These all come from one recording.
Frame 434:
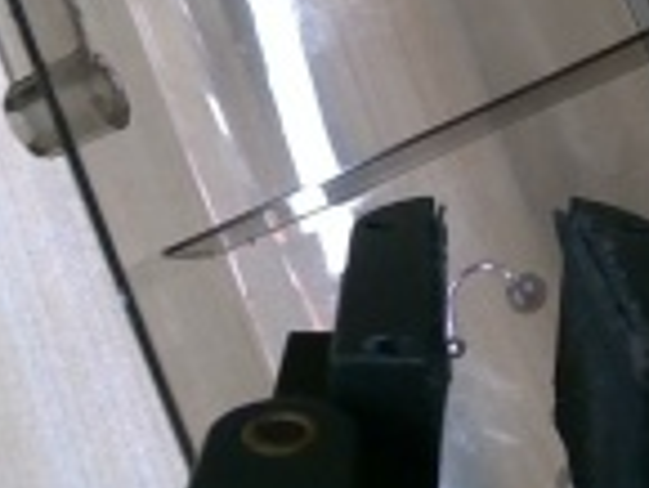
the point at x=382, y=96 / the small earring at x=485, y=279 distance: 3.5 cm
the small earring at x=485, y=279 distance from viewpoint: 15.7 cm
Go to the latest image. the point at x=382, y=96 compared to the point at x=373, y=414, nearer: the point at x=373, y=414
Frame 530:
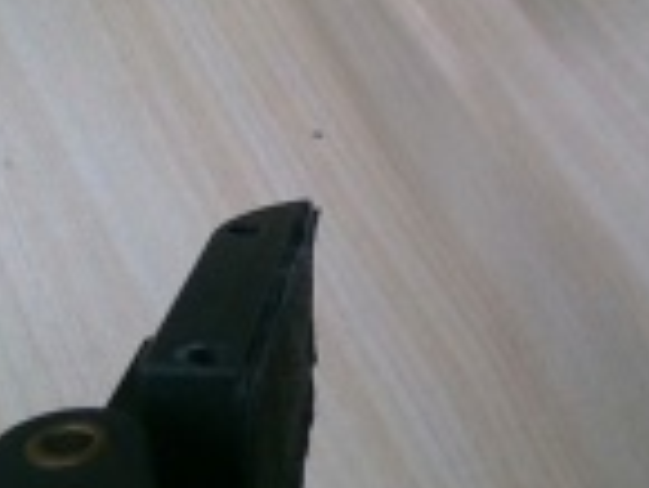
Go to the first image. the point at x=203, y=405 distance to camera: 16.6 cm
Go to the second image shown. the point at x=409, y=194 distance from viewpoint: 18.4 cm
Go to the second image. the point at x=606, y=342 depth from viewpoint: 17.3 cm
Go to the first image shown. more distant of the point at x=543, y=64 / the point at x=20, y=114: the point at x=543, y=64
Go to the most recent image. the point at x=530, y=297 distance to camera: 17.7 cm
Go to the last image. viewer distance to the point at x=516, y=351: 17.5 cm
